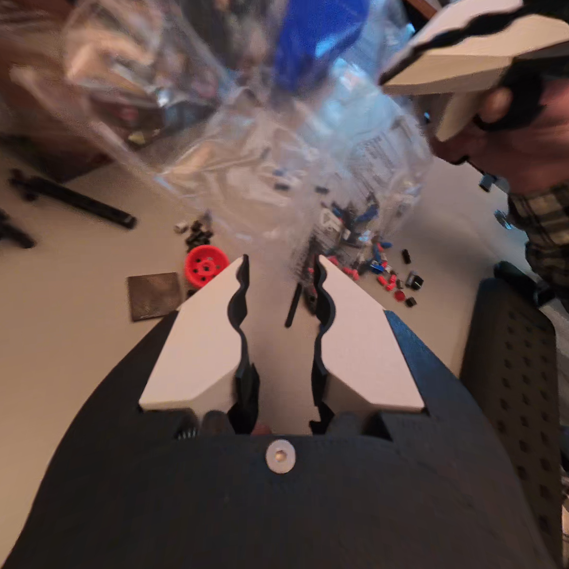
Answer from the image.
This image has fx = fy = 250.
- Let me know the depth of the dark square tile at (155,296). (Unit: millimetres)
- 174 millimetres.
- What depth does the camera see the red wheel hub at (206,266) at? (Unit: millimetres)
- 183 millimetres.
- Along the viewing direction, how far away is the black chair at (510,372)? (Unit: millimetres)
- 237 millimetres.
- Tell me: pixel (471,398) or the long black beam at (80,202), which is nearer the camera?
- Pixel (471,398).
